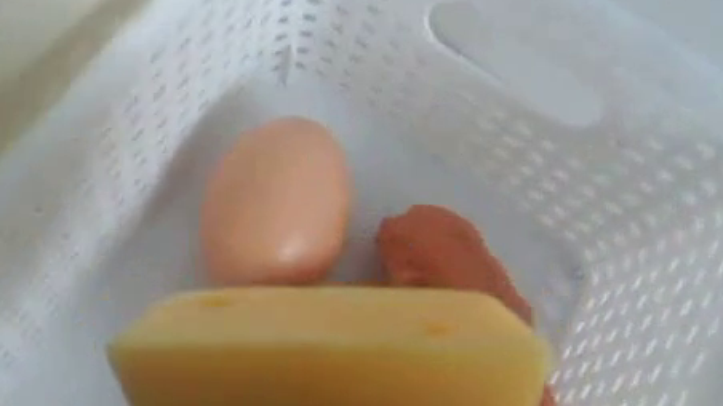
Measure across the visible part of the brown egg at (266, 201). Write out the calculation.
Physical size ≈ 3.9 cm
Edge pixels: (205, 201), (349, 201)
Apparent size = 349 - 205 = 144 px
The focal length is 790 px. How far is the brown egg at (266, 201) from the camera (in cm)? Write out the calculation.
Depth = focal length * physical size / apparent size = 790 * 3.9 / 144 = 21.4 cm
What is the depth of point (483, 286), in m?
0.220
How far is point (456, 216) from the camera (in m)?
0.233
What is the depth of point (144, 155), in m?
0.207
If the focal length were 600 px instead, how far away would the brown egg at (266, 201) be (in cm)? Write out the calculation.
Depth = focal length * physical size / apparent size = 600 * 3.9 / 144 = 16.2 cm
